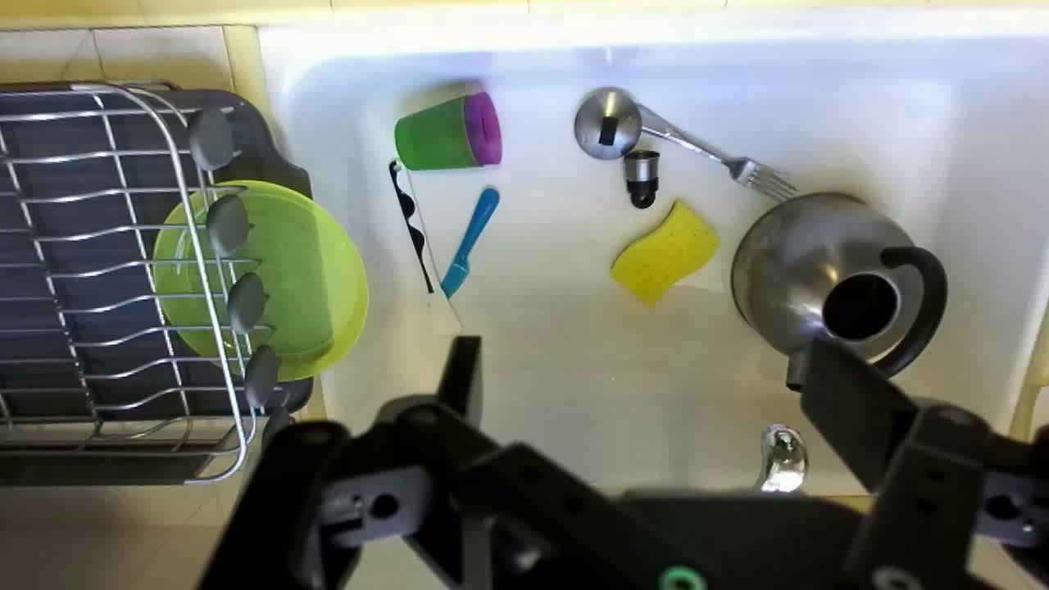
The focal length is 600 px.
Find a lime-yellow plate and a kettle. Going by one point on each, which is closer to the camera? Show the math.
Lime-yellow plate: at (320, 283), depth ≈ 54.1 cm
Kettle: at (795, 271), depth ≈ 63.9 cm
Comparison: 54.1 < 63.9
Closer: lime-yellow plate
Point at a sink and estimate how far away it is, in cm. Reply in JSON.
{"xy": [540, 361], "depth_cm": 78.2}
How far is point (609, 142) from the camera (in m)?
0.66
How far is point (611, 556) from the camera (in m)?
0.07
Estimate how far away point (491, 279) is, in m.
0.75
